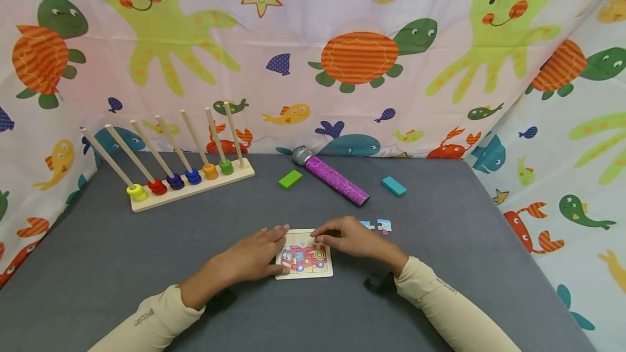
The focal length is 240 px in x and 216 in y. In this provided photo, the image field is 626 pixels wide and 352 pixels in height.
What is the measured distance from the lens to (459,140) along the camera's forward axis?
66.2cm

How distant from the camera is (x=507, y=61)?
0.49 metres

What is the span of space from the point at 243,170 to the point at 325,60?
34.8 centimetres

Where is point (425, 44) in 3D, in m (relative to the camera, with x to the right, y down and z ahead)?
(0.211, -0.273, 0.442)

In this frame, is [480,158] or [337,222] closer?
[337,222]

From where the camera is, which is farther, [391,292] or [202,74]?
[202,74]

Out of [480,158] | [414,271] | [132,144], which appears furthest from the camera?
[480,158]

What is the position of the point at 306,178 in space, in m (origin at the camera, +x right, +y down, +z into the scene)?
(-0.015, 0.006, 0.620)

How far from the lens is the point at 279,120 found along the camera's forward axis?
58.8 cm

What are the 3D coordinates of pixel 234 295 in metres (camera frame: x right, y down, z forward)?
(-0.134, 0.230, 0.411)

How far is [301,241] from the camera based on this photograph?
0.50m

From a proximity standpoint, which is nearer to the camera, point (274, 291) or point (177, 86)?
point (274, 291)

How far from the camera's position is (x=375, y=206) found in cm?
57.1

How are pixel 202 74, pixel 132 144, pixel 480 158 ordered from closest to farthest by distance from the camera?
pixel 202 74 → pixel 132 144 → pixel 480 158

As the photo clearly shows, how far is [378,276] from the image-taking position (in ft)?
1.38

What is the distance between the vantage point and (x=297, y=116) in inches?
22.83

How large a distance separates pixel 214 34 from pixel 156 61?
6.55 inches

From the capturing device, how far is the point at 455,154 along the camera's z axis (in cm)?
70.8

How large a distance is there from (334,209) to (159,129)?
50.2 centimetres

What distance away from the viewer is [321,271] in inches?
17.91

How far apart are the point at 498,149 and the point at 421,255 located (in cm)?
44.0

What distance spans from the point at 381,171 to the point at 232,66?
46.3cm

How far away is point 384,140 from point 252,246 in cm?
44.0
